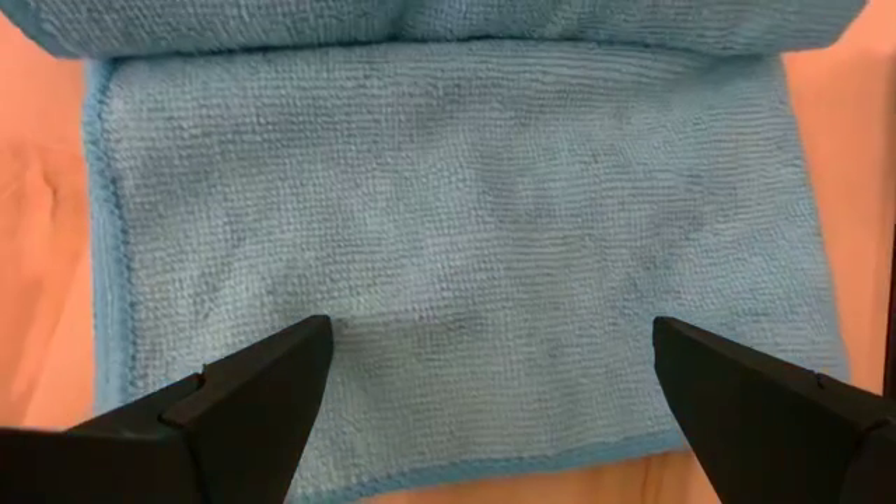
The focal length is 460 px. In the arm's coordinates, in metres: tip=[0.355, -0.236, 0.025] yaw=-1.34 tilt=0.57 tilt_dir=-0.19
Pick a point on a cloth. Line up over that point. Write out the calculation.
Cloth: pixel (493, 196)
Spot straight below the gripper: (488, 335)
Offset right in the image ≈ 0.002 m
Offset up in the image ≈ 0.035 m
Image right, in the arm's axes = (cos(yaw), sin(yaw)) = (cos(-1.34), sin(-1.34)) = (0.229, -0.973)
Image up, in the arm's axes = (-sin(yaw), cos(yaw)) = (0.973, 0.229)
Move = offset right · image right + offset up · image up = 0.002 · (0.229, -0.973) + 0.035 · (0.973, 0.229) = (0.035, 0.006) m
New position = tip + move = (0.355, -0.236) + (0.035, 0.006) = (0.390, -0.230) m
Length of the move = √(0.035² + 0.006²) = 0.036 m
Lined up before moving (within 0.02 m)? 0.036 ≥ 0.02, so no
